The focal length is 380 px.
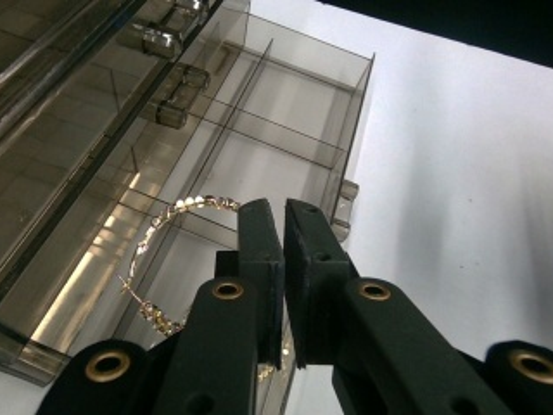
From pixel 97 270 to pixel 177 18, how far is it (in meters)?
0.111

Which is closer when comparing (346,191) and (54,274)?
(54,274)

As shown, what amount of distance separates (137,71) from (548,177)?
0.259 metres

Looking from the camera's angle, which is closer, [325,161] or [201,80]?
[201,80]

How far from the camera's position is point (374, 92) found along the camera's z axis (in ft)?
0.865

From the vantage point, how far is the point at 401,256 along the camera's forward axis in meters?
0.201

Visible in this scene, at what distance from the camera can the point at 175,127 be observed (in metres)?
0.151

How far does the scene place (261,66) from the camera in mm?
252

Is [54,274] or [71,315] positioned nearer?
[54,274]

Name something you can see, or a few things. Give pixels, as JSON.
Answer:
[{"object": "gold hoop earring", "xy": [163, 260]}]

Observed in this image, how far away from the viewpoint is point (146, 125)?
0.465 feet

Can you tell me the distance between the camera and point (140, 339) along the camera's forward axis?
152mm

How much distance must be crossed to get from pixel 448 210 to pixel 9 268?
8.42 inches

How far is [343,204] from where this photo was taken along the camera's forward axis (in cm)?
20.7

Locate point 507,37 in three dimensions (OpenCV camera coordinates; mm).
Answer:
(228, -169, 391)

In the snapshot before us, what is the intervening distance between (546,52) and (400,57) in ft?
0.689

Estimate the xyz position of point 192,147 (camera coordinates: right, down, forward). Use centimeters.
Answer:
(-4.7, -3.3, 20.8)

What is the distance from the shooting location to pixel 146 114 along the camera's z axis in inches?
5.42
